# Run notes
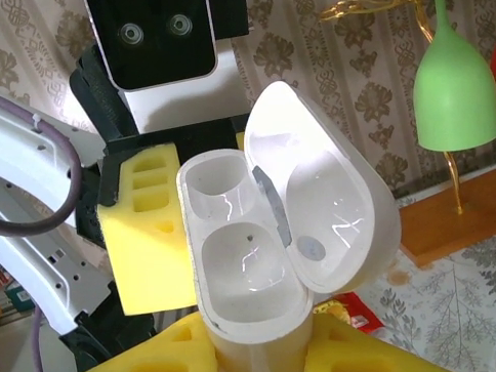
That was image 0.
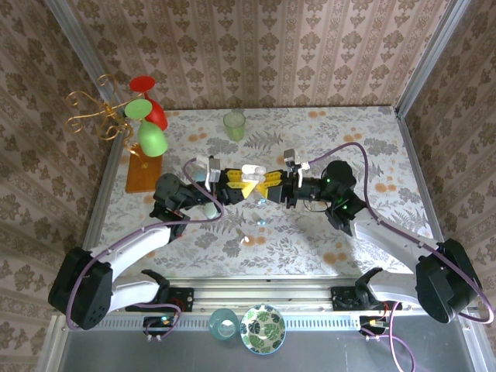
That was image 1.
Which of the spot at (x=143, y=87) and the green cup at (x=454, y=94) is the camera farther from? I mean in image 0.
the green cup at (x=454, y=94)

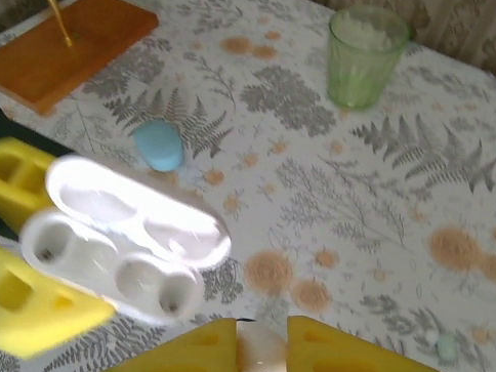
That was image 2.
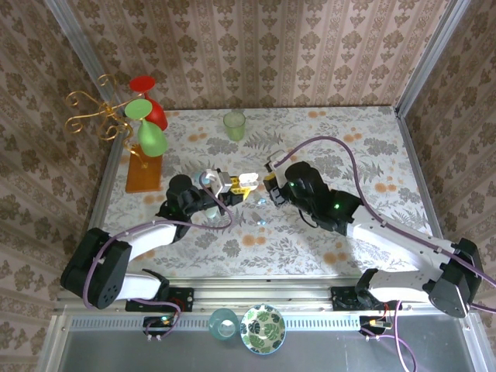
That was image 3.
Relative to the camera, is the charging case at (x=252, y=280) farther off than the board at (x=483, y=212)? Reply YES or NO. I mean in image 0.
NO

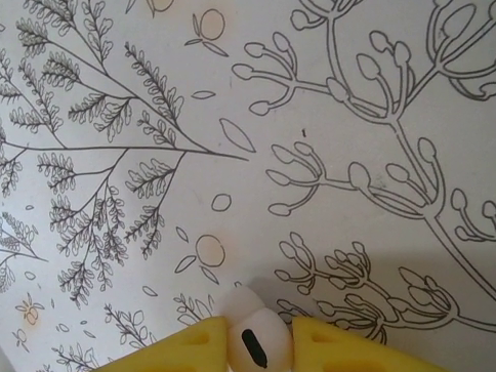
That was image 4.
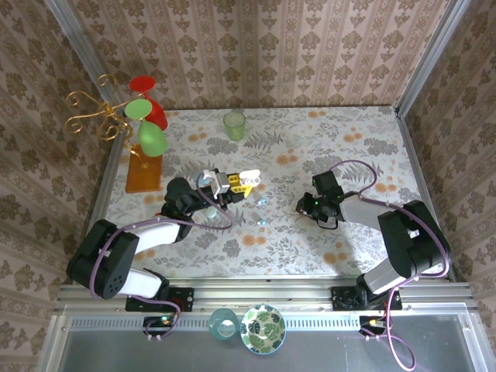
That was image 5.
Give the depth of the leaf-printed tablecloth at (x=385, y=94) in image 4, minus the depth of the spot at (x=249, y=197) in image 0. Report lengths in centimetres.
-2.0 centimeters

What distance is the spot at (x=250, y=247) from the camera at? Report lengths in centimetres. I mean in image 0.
8.5 centimeters

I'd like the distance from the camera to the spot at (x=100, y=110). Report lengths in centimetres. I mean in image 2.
47.0 centimeters

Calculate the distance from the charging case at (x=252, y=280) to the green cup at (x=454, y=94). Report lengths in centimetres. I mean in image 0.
37.7 centimeters

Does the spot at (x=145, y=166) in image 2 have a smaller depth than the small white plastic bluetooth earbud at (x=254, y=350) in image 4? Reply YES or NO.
NO

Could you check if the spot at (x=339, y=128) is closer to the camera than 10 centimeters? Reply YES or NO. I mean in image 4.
YES

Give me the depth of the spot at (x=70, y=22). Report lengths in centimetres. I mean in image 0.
62.7 centimeters

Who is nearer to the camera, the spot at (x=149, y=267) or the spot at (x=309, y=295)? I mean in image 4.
the spot at (x=309, y=295)

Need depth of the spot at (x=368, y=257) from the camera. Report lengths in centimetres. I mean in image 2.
36.1 centimeters

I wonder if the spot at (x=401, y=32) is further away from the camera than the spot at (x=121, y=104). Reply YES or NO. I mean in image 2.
NO

